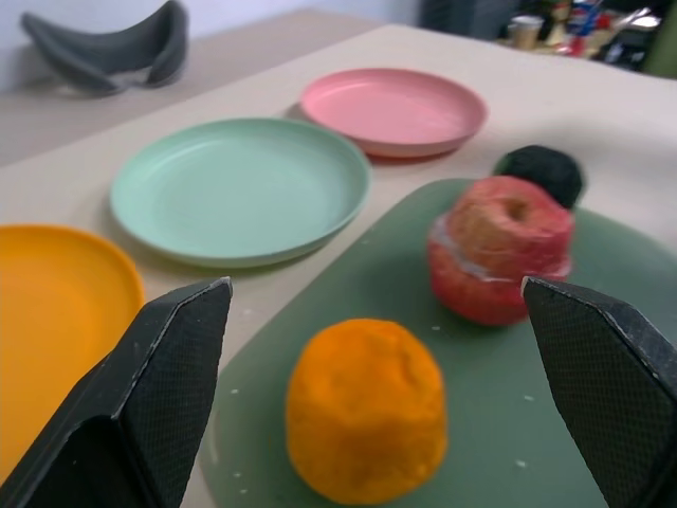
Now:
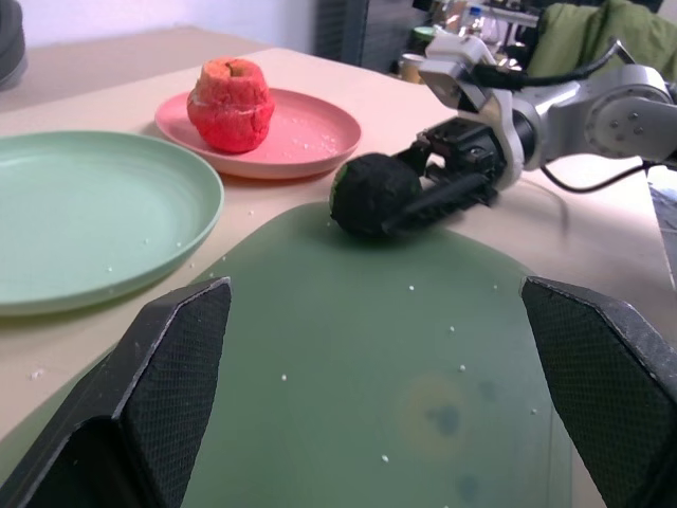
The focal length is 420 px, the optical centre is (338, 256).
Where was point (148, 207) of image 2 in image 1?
[305, 184]
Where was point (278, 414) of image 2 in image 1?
[435, 356]
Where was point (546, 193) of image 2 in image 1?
out of view
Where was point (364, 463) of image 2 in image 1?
[509, 399]
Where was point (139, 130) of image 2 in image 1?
[284, 115]
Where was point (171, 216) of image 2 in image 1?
[325, 191]
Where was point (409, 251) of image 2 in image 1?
hidden
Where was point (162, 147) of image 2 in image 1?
[311, 131]
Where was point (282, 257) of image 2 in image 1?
[423, 229]
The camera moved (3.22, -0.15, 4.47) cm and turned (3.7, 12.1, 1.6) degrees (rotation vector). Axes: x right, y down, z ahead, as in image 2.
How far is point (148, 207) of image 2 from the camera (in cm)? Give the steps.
In image 1: (305, 184)
Lens distortion: small
Corrected for the turn = (305, 184) rotated by (-3.7, -12.1, -1.6) degrees = (212, 212)
Shift in x = 212 - 148 = 64 px
Pixels from centre = 212 - 338 = -126 px
Depth = (focal length * move right - pixels from centre * move ahead) / shift = (420 * 3.22 - (-126) * 4.47) / 64 = (1352.4 - (-563.22)) / 64 = 1915.62 / 64 = 29.9 cm
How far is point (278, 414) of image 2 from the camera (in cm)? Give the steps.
In image 1: (435, 356)
Lens distortion: small
Corrected for the turn = (435, 356) rotated by (-3.7, -12.1, -1.6) degrees = (349, 381)
Shift in x = 349 - 278 = 71 px
Pixels from centre = 349 - 338 = 11 px
Depth = (focal length * move right - pixels from centre * move ahead) / shift = (420 * 3.22 - 11 * 4.47) / 71 = (1352.4 - 49.17) / 71 = 1303.23 / 71 = 18.4 cm
